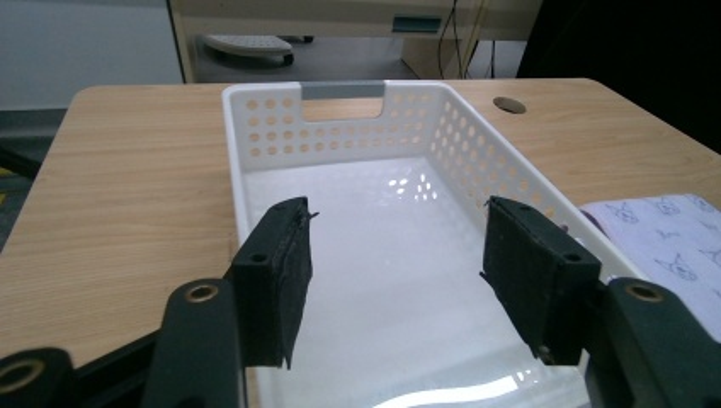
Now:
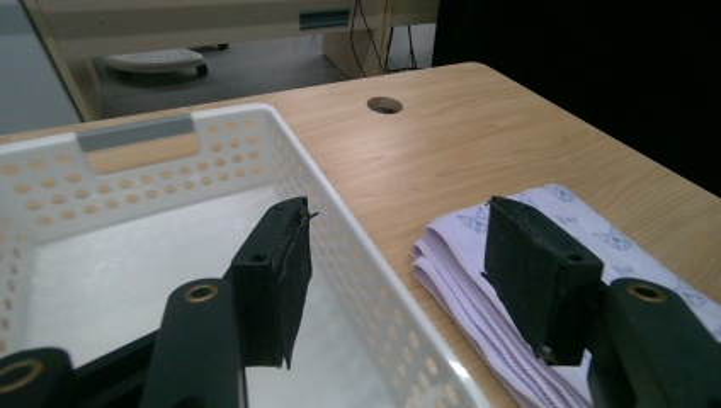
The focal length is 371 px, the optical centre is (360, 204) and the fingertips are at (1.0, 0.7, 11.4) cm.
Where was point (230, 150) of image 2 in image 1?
[403, 118]
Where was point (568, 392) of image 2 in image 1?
out of view
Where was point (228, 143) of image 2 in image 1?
[404, 112]
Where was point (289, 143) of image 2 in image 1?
[470, 117]
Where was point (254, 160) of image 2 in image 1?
[418, 131]
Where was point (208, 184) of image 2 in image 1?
[376, 145]
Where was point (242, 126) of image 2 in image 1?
[420, 99]
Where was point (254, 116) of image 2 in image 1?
[433, 91]
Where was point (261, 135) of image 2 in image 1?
[431, 109]
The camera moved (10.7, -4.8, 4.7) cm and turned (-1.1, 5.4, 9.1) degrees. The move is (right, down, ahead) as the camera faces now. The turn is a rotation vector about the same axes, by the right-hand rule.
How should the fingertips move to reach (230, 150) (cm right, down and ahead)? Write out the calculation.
Match in image 1: (403, 118)
Lens distortion: small
Without the rotation = (403, 118) rotated by (1.1, -5.4, -9.1) degrees = (353, 108)
Shift in x = 353 − 230 = 123 px
Pixels from centre = 353 − 360 = -7 px
Depth = (focal length × move right − pixels from centre × move ahead) ÷ shift = (371 × 10.7 − (-7) × 4.7) ÷ 123 = (3969.7 − (-32.9)) ÷ 123 = 4002.6 ÷ 123 = 32.5 cm
Right of the camera = (x − centre x) × depth ÷ focal length = (230 − 360) × 32.5 ÷ 371 = -11.4 cm
Down from the camera = (y − centre y) × depth ÷ focal length = (150 − 204) × 32.5 ÷ 371 = -4.7 cm
From the fingertips = (right, down, depth) − fingertips = (-11.4, -4.7, 32.5) − (1.0, 0.7, 11.4) = (-12.4, -5.4, 21.1) cm
Between the fingers? no
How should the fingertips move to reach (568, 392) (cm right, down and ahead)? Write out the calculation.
Match in image 1: out of view, so can't triangulate
Depth ≈ 21.4 cm
Right of the camera ≈ 12.1 cm
Down from the camera ≈ 11.0 cm
From the fingertips = (right, down, depth) − fingertips = (12.1, 11.0, 21.4) − (1.0, 0.7, 11.4) = (11.1, 10.3, 10.0) cm
Between the fingers? no
